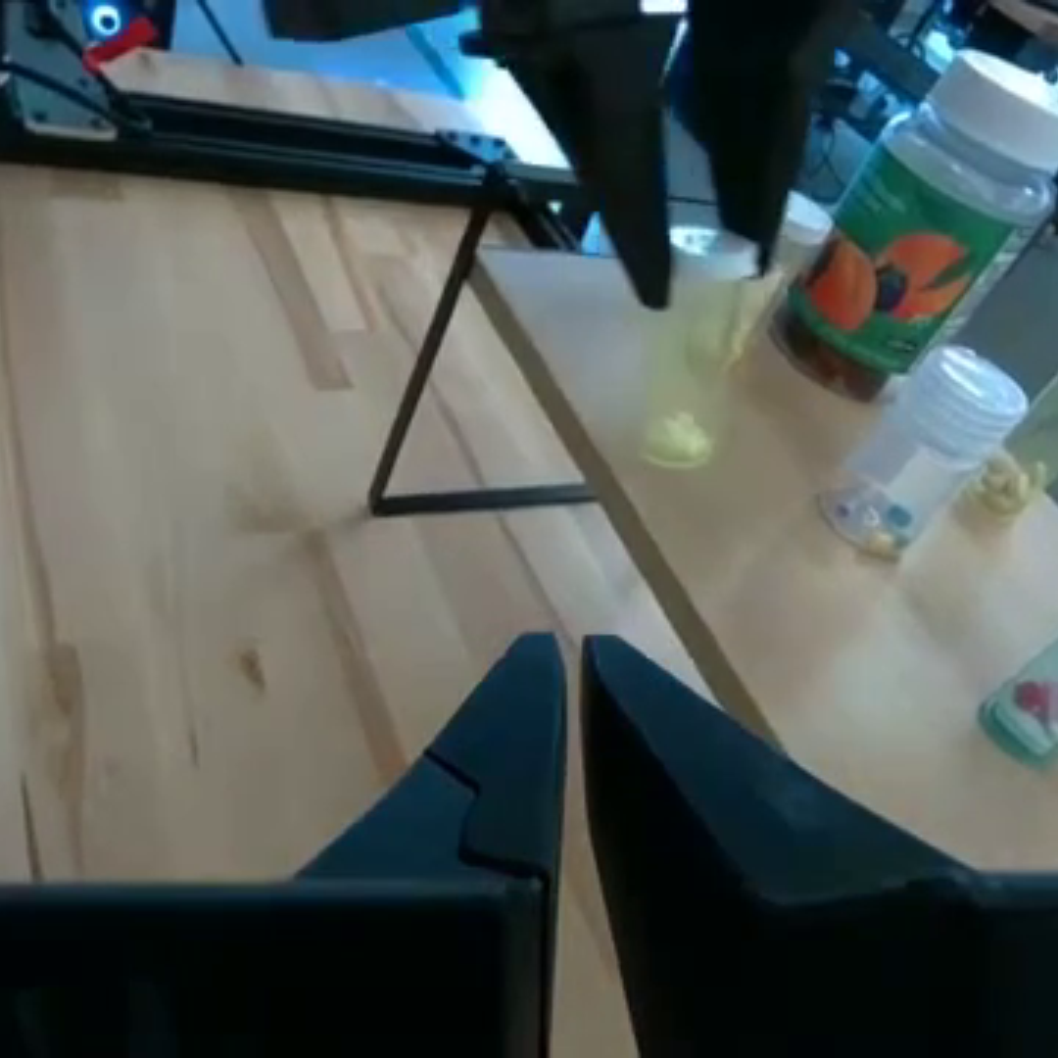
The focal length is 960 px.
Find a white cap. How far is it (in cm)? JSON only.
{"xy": [1006, 107], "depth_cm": 30.2}
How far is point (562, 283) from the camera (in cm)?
35.3
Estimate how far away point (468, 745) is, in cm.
7.7
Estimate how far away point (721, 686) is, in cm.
24.8
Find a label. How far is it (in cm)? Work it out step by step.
Location: (912, 254)
Opposite edges: (850, 357), (948, 197)
Size in the image = √((948 - 850)² + (357 - 197)²) = 188 px
Real size ≈ 6.3 cm
Depth = focal length · real size / size in the image = 960 · 6.3 / 188 = 32.2 cm
